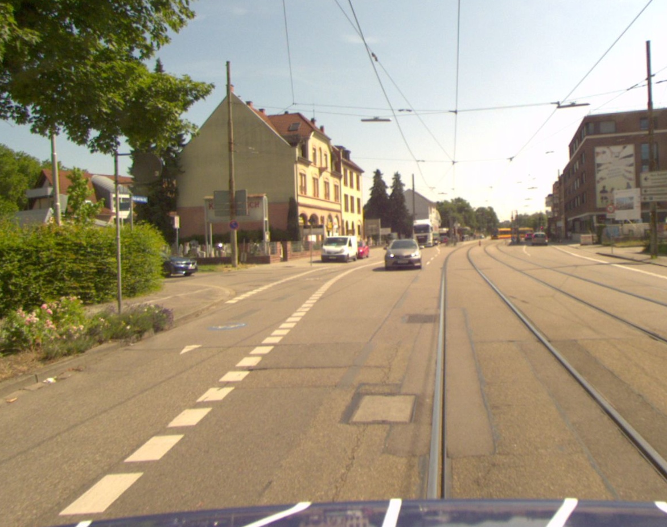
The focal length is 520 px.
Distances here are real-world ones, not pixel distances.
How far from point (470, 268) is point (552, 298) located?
11.3 meters

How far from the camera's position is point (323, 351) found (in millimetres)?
7829

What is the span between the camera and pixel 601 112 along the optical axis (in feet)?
216

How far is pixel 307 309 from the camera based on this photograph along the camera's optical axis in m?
12.5

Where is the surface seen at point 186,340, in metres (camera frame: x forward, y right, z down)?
(9.83, -2.54, 1.36)

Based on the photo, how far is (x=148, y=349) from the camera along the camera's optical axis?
9069 mm

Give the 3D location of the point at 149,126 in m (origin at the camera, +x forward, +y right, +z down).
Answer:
(8.05, -2.66, -2.06)

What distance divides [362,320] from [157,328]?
377 cm

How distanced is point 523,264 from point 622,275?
7746mm

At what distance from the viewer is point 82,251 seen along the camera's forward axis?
13223 millimetres

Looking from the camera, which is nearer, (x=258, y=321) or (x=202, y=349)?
(x=202, y=349)

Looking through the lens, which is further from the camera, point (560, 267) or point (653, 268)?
point (560, 267)

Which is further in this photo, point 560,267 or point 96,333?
point 560,267

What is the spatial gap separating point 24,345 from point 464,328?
21.2 ft

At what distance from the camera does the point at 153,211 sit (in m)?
51.2

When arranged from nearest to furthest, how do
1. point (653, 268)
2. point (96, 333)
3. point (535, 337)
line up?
point (535, 337) → point (96, 333) → point (653, 268)

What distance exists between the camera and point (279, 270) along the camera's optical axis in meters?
28.5

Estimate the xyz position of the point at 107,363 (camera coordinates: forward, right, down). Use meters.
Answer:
(8.21, -3.25, 1.45)

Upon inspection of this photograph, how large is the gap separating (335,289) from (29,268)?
8.08 metres

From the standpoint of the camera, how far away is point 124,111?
866cm

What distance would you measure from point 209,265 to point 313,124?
87.0 ft

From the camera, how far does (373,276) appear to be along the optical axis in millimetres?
21864

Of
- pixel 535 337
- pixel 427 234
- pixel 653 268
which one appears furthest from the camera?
pixel 427 234
